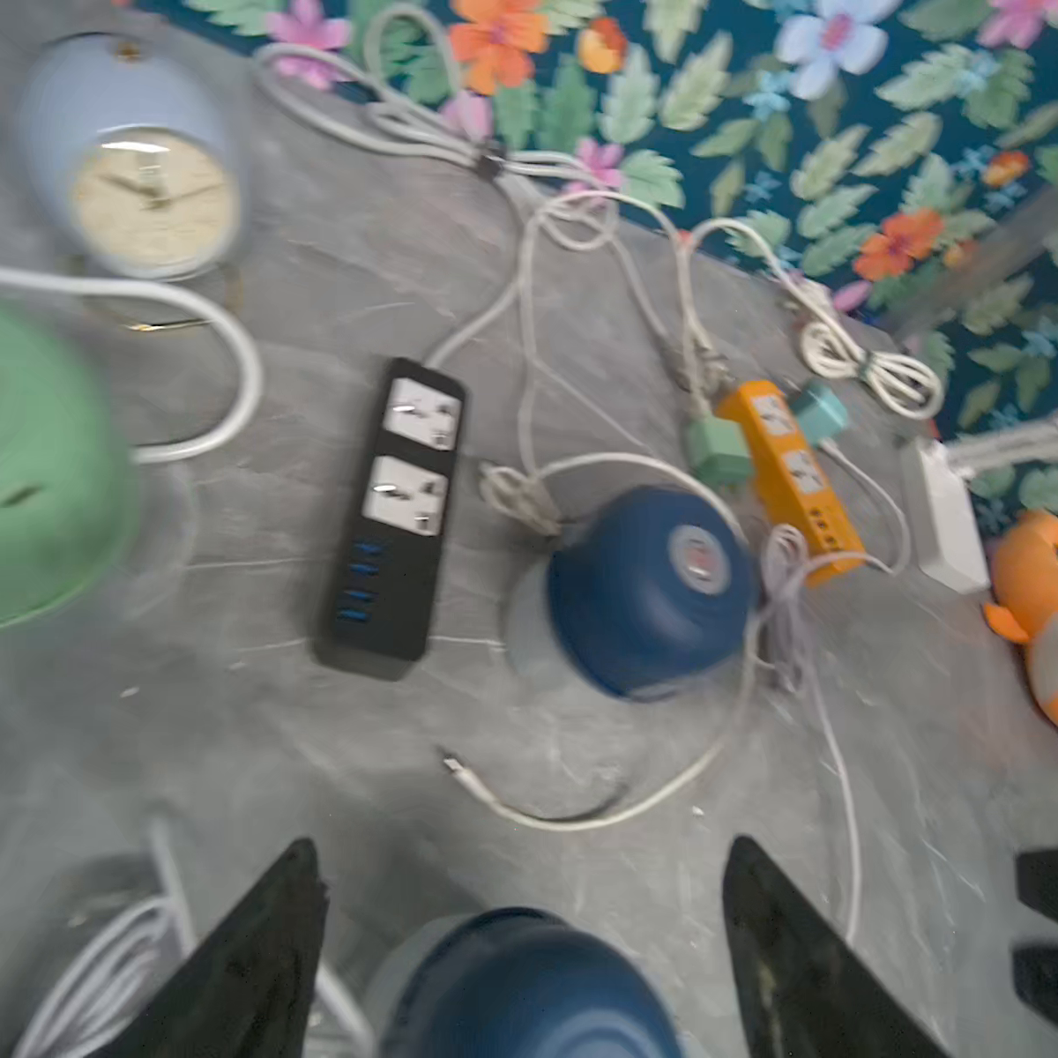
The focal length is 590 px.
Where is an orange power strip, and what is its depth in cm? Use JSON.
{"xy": [794, 490], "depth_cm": 45.2}
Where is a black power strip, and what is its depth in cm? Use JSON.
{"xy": [383, 585], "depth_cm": 26.8}
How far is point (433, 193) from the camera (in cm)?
43.8
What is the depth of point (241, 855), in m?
0.229
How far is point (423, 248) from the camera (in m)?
0.410
